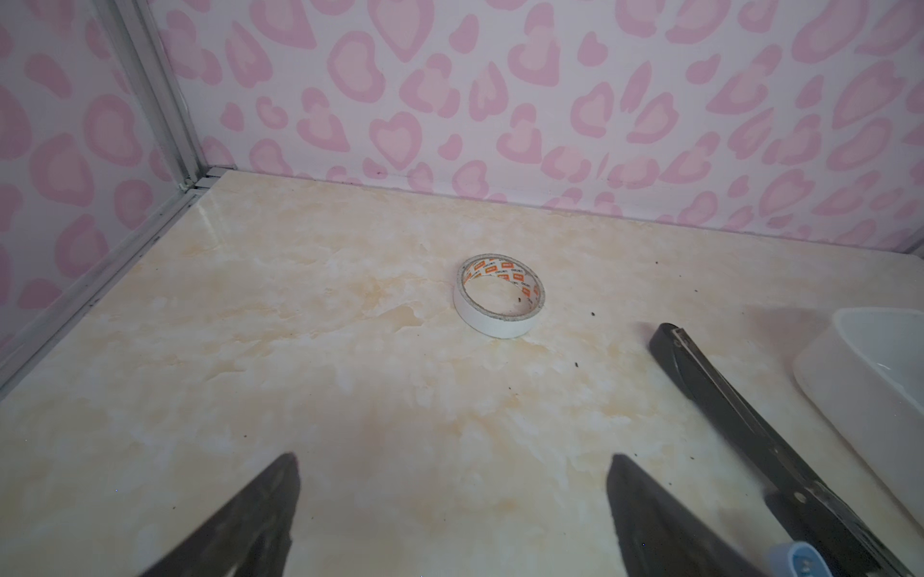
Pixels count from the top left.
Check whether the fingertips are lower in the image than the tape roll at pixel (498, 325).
yes
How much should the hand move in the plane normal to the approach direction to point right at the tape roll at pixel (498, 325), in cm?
right: 4.9 and down: 7.7
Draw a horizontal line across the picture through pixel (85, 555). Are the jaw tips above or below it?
above
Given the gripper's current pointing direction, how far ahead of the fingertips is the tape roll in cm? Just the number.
19.3
